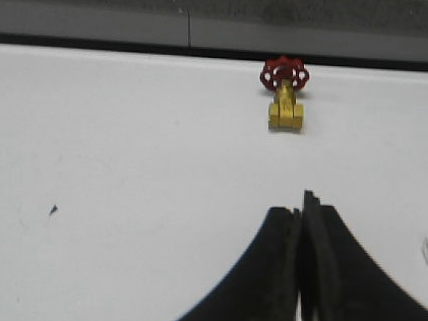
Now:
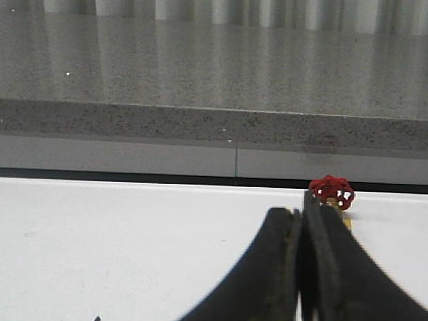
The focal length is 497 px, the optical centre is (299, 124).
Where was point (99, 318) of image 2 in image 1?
[56, 207]
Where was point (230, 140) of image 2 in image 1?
[180, 10]
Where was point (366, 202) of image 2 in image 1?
[319, 80]
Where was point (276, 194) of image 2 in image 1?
[229, 68]
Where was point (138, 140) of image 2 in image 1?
[78, 5]
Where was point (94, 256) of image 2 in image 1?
[44, 138]
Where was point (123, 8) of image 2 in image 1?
out of view
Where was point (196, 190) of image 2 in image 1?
[147, 60]
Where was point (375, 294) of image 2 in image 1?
on the gripper
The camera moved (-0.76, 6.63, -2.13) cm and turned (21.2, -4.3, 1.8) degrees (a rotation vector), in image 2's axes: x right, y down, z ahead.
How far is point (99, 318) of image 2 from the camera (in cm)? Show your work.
In image 1: (56, 207)
Lens distortion: small
Corrected for the turn = (56, 207) rotated by (-21.2, 4.3, -1.8) degrees = (76, 420)
Shift in y = 420 - 318 = 102 px
Pixels from centre = 420 - 124 = 296 px
Depth = (focal length * move down - pixels from centre * move ahead) / shift = (497 * 6.63 - 296 * (-2.13)) / 102 = (3295.11 - (-630.48)) / 102 = 3925.59 / 102 = 38.5 cm
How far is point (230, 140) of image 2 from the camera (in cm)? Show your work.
In image 1: (180, 10)
Lens distortion: small
Corrected for the turn = (180, 10) rotated by (-21.2, 4.3, -1.8) degrees = (220, 200)
Shift in y = 200 - 140 = 60 px
Pixels from centre = 200 - 124 = 76 px
Depth = (focal length * move down - pixels from centre * move ahead) / shift = (497 * 6.63 - 76 * (-2.13)) / 60 = (3295.11 - (-161.88)) / 60 = 3456.99 / 60 = 57.6 cm
